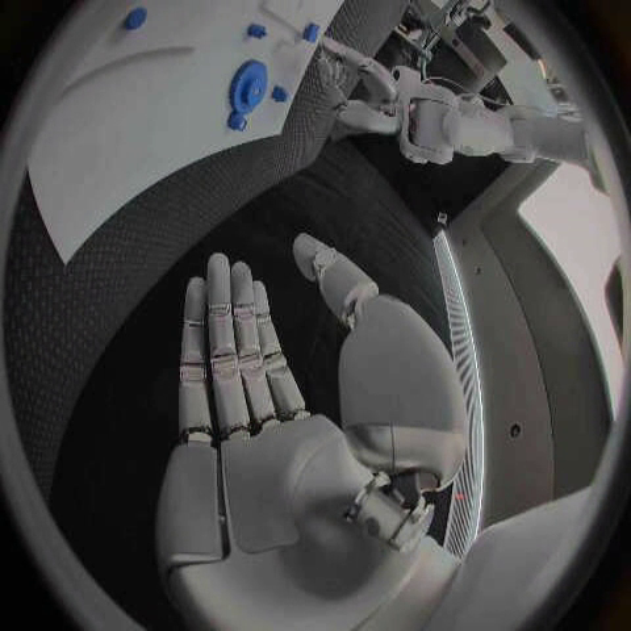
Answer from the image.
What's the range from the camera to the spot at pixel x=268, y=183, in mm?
415mm
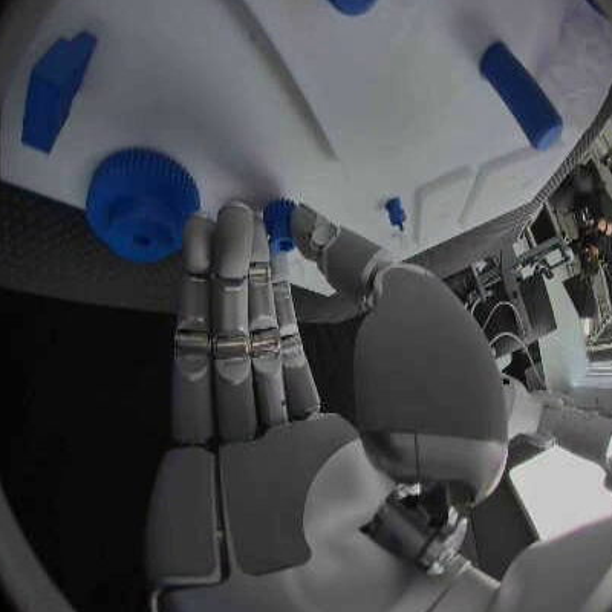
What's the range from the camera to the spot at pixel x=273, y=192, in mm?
114mm
